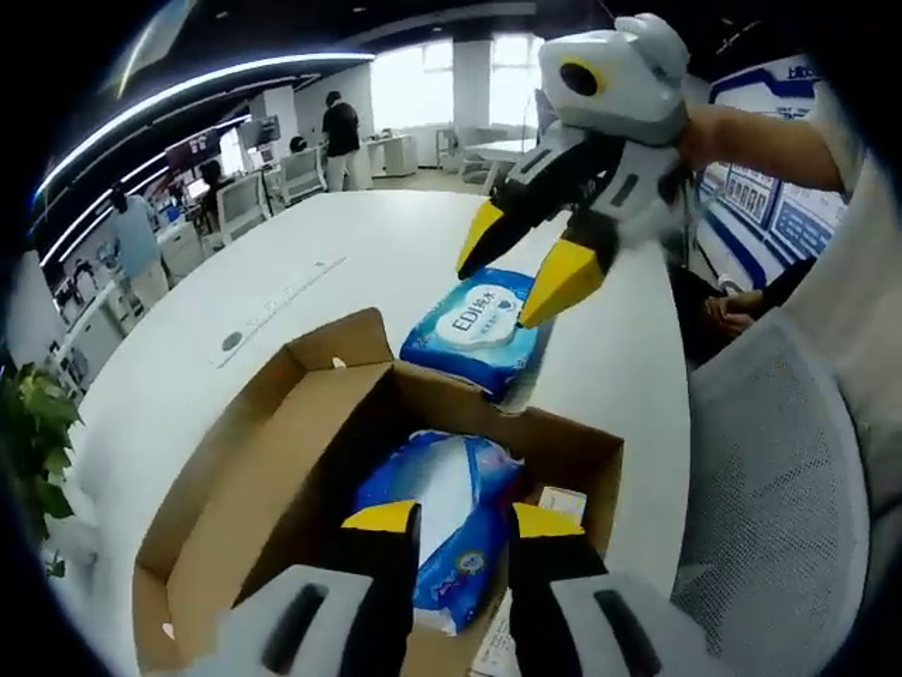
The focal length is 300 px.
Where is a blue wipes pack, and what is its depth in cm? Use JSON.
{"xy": [468, 339], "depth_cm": 27.7}
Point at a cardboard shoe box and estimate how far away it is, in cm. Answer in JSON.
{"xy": [251, 508], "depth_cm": 13.7}
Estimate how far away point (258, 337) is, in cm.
35.0
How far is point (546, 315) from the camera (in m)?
0.134
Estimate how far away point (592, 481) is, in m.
0.164
